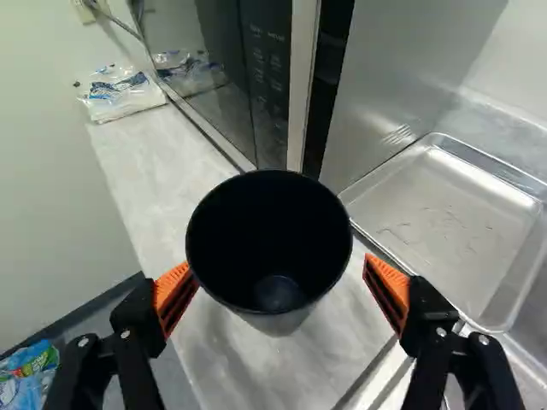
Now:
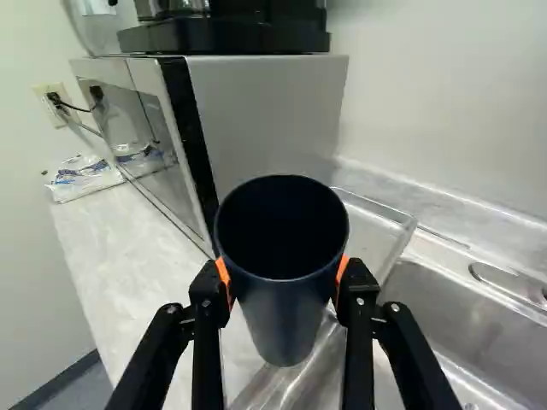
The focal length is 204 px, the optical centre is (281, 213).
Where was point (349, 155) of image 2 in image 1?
[479, 86]
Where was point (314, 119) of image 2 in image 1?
[482, 11]
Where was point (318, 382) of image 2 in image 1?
hidden
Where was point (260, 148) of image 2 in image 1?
[411, 45]
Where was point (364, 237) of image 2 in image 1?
[487, 210]
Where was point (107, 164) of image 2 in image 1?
[145, 78]
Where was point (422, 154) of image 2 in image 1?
out of view
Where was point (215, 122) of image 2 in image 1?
out of view
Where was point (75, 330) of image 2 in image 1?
[125, 253]
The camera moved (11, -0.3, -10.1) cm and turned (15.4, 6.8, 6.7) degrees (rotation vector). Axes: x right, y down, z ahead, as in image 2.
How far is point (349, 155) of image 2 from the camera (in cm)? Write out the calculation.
Match in image 1: (479, 86)
Lens distortion: too large to triangulate
Depth by eye ≈ 56.5 cm
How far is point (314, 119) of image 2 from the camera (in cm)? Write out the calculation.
Match in image 1: (482, 11)
Lens distortion: too large to triangulate
Depth by eye ≈ 39.9 cm
